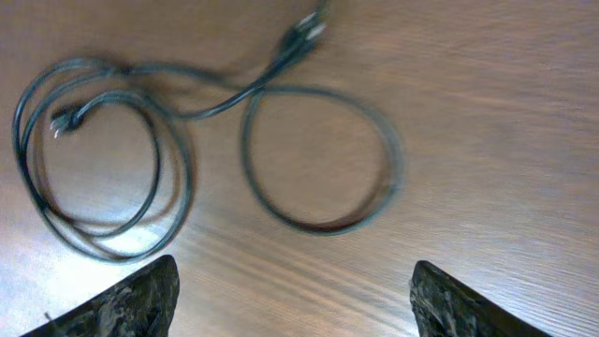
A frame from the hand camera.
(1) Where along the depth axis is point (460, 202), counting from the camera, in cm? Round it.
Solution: 21
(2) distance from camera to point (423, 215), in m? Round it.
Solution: 0.22
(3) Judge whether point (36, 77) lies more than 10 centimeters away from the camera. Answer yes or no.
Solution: yes
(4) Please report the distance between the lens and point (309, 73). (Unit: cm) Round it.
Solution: 24
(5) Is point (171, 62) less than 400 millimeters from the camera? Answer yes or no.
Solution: yes
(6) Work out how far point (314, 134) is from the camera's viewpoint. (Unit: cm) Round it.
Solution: 24
